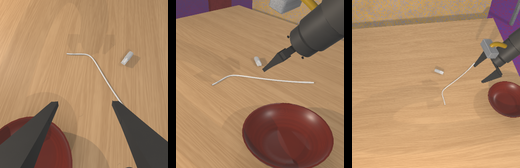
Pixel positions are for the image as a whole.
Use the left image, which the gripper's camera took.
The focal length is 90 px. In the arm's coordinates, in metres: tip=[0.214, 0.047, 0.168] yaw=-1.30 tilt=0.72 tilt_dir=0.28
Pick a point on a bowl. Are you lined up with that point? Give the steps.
Bowl: at (49, 151)
Spot straight below the gripper: (85, 106)
Error right in the picture: about -0.070 m
Error up in the picture: about -0.084 m
Picture right, in the arm's axes = (cos(yaw), sin(yaw)) = (cos(-1.30), sin(-1.30)) = (0.267, -0.964)
Picture up, in the arm's axes = (-sin(yaw), cos(yaw)) = (0.964, 0.267)
Move = error right * picture right + error up * picture up = -0.070 * (0.267, -0.964) + (-0.084) * (0.964, 0.267) = (-0.100, 0.045) m
Target = tip + move = (0.214, 0.047) + (-0.100, 0.045) = (0.114, 0.092) m
Distance to move = sqrt((-0.100)^2 + 0.045^2) = 0.110 m
Lined up (within 0.02 m)? 0.110 >= 0.02, so no
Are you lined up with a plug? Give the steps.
Plug: at (127, 58)
Spot straight below the gripper: (85, 106)
Error right in the picture: about 0.107 m
Error up in the picture: about 0.118 m
Picture right, in the arm's axes = (cos(yaw), sin(yaw)) = (cos(-1.30), sin(-1.30)) = (0.267, -0.964)
Picture up, in the arm's axes = (-sin(yaw), cos(yaw)) = (0.964, 0.267)
Move = error right * picture right + error up * picture up = 0.107 * (0.267, -0.964) + 0.118 * (0.964, 0.267) = (0.142, -0.072) m
Target = tip + move = (0.214, 0.047) + (0.142, -0.072) = (0.356, -0.025) m
Distance to move = sqrt(0.142^2 + (-0.072)^2) = 0.159 m
Lined up (within 0.02 m)? 0.159 >= 0.02, so no
